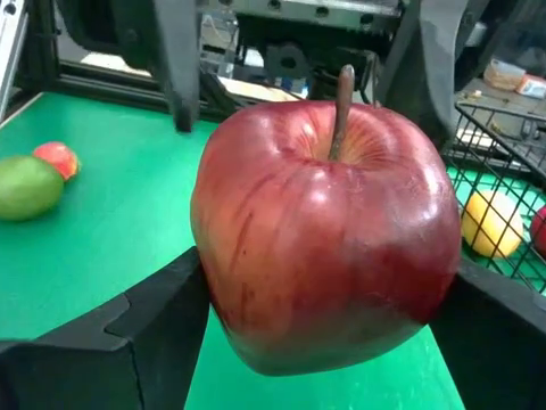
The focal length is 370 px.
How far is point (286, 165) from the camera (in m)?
0.080
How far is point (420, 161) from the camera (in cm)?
8.3
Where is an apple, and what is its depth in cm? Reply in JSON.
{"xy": [324, 238], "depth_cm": 7.2}
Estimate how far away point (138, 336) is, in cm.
6.1
